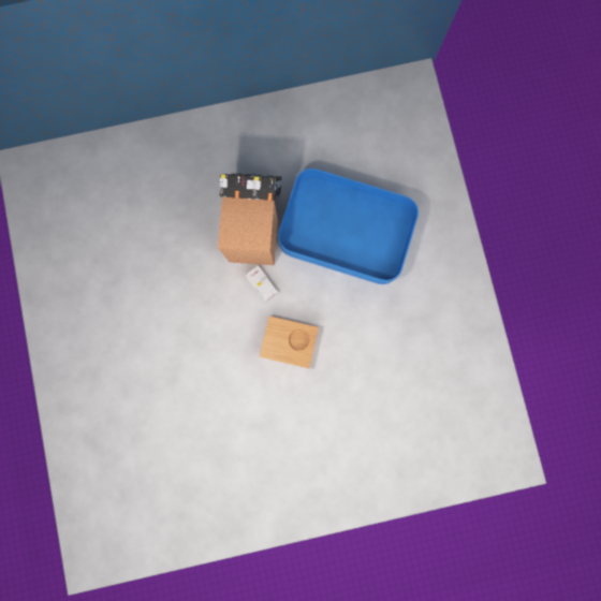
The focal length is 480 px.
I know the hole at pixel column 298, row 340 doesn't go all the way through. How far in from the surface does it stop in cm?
1.3
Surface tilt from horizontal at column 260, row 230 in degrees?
0
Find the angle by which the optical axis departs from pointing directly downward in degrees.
6
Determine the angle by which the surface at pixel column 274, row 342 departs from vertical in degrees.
90
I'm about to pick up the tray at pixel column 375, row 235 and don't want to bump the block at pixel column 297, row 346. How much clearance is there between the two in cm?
13.8
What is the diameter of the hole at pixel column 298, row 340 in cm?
4.7
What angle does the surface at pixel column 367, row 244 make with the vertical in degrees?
90
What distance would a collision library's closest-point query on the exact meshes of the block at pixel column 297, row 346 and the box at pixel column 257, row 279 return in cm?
3.4
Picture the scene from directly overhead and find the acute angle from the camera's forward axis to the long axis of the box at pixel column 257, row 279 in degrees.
35
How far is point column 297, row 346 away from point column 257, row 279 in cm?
17.6
